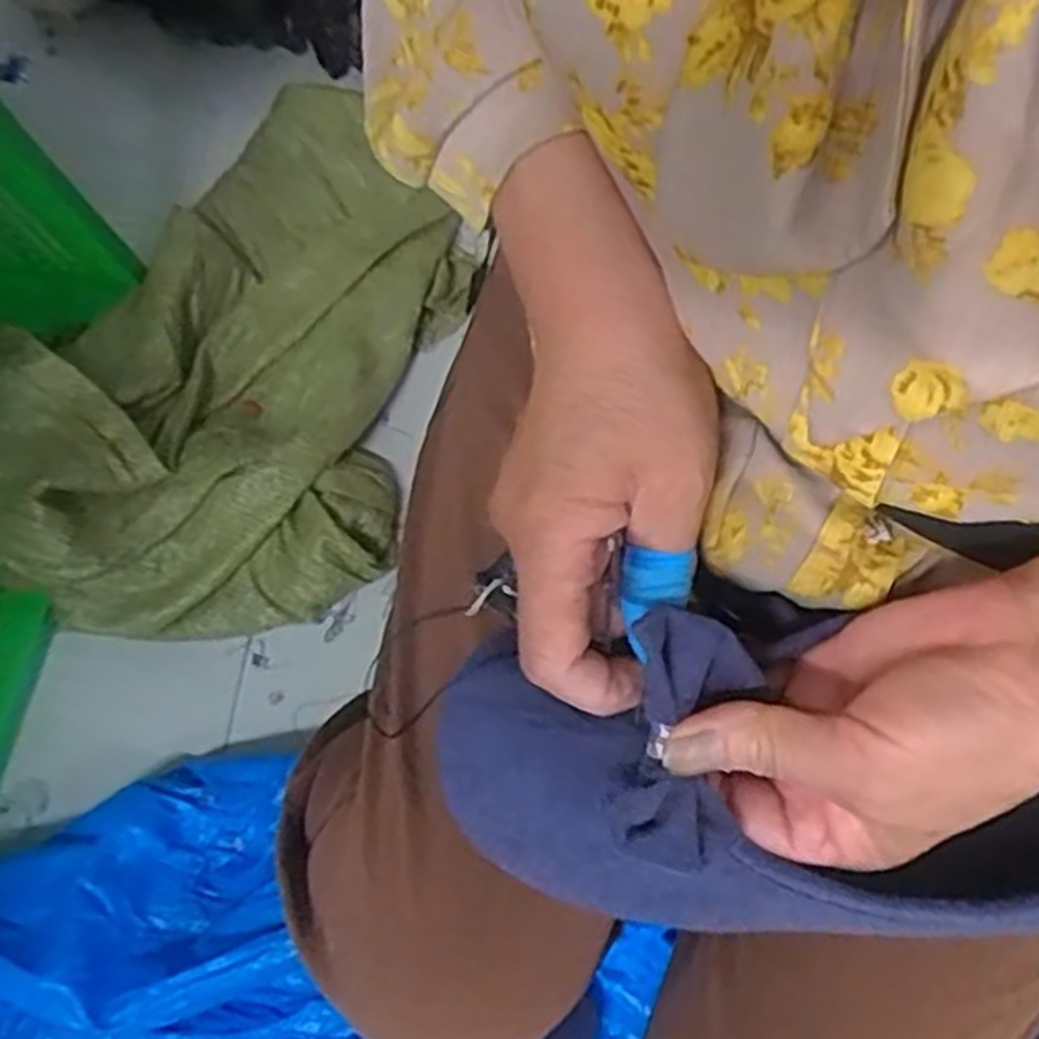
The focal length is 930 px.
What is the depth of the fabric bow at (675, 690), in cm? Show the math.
Endpoints: (697, 612), (683, 871)
Real span: about 7.7 cm
Apparent span = sqrt((697 - 683)^2 + (871 - 612)^2) = 259 px
Depth = focal length * real span / apparent span = 930 * 7.7 / 259 = 27.6 cm
